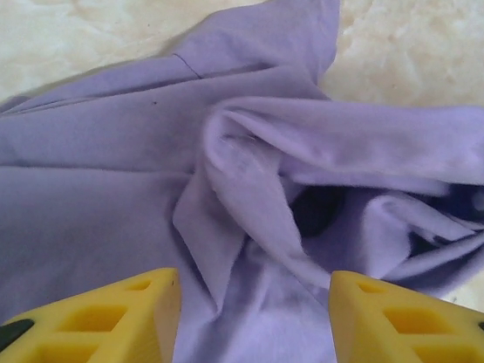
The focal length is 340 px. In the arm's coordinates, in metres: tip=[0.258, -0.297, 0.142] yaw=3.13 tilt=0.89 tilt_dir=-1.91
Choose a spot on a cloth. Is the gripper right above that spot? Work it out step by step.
Cloth: at (72, 207)
Where the gripper would land: (194, 290)
Offset right in the image ≈ -0.058 m
Offset up in the image ≈ 0.034 m
Image right, in the arm's axes = (cos(yaw), sin(yaw)) = (cos(3.13), sin(3.13)) = (-1.000, 0.012)
Image up, in the arm's axes = (-sin(yaw), cos(yaw)) = (-0.012, -1.000)
Move = offset right * image right + offset up * image up = -0.058 * (-1.000, 0.012) + 0.034 * (-0.012, -1.000) = (0.058, -0.035) m
New position = tip + move = (0.258, -0.297) + (0.058, -0.035) = (0.316, -0.332) m
Length of the move = sqrt(0.058^2 + (-0.035)^2) = 0.068 m
Lined up (within 0.02 m)? 0.068 >= 0.02, so no
